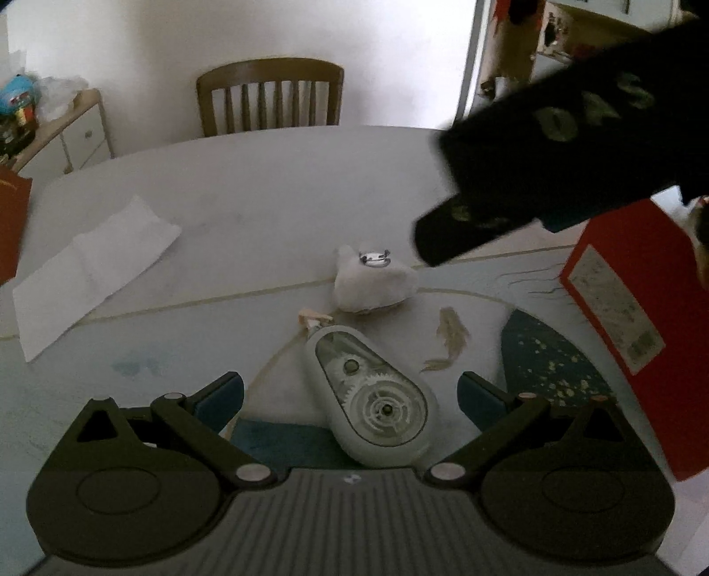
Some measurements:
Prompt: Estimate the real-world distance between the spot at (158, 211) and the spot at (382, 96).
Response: about 103.2cm

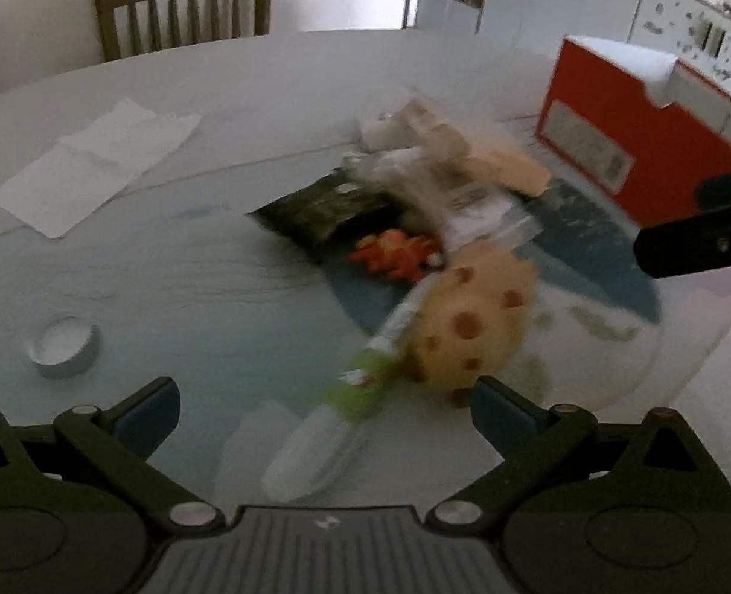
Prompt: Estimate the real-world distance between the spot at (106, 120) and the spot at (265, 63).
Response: about 19.5cm

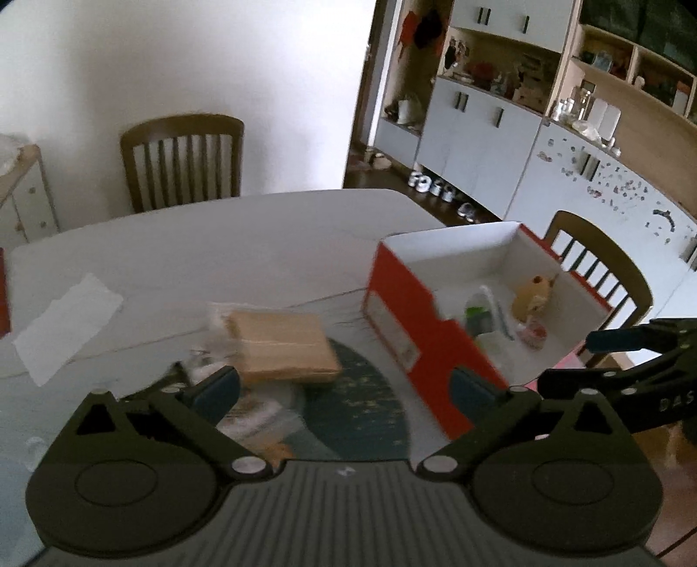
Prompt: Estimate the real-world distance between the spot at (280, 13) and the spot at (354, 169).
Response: about 197.8cm

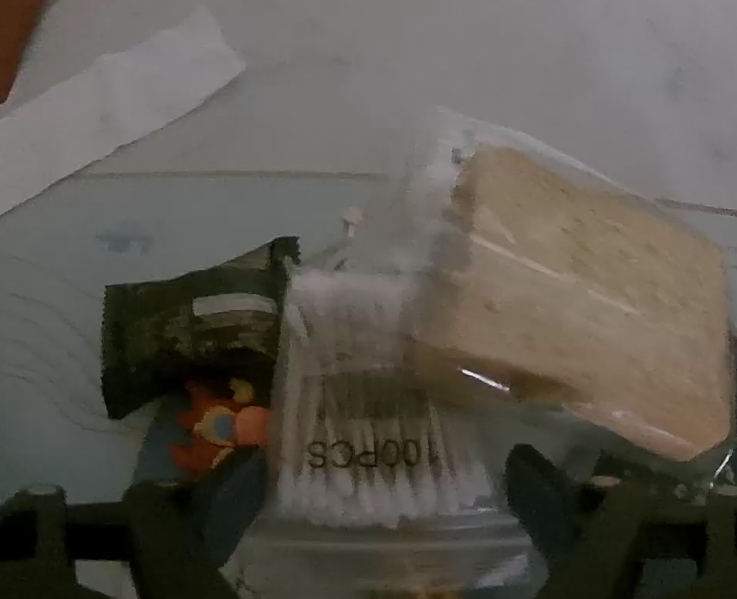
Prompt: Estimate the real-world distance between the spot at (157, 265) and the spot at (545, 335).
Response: about 16.7cm

